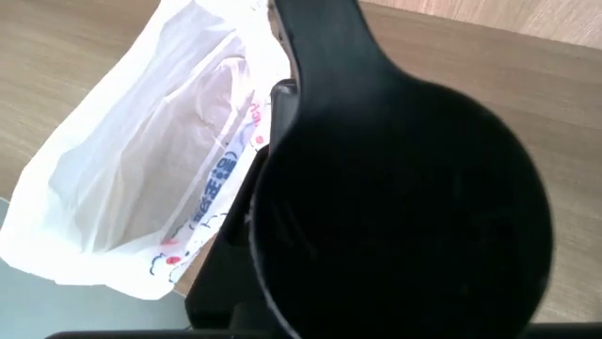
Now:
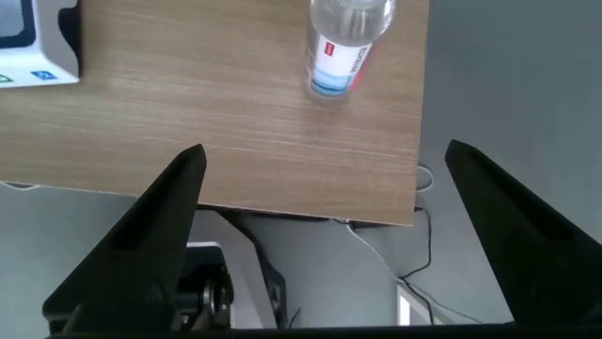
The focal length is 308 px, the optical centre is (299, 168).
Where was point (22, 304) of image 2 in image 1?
out of view
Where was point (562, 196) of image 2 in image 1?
out of view
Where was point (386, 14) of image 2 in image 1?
out of view
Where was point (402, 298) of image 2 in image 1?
out of view
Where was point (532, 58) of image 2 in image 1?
out of view
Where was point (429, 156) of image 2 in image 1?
out of view
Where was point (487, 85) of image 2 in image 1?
out of view
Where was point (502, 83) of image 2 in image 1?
out of view
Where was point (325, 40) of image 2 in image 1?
out of view
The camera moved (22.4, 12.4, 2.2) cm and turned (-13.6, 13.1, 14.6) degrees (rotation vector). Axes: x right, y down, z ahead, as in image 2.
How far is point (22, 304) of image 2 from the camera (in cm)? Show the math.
In image 1: out of view, so can't triangulate
Estimated depth: about 101.7 cm
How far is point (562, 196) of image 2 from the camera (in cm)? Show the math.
In image 1: out of view, so can't triangulate
Estimated depth: about 111.9 cm
